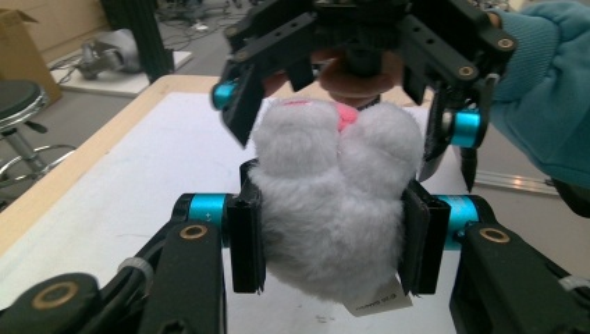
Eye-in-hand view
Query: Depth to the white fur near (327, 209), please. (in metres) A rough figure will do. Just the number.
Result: 0.08
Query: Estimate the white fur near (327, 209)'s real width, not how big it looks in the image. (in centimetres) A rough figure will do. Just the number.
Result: 4
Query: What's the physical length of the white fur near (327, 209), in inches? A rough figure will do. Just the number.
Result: 2
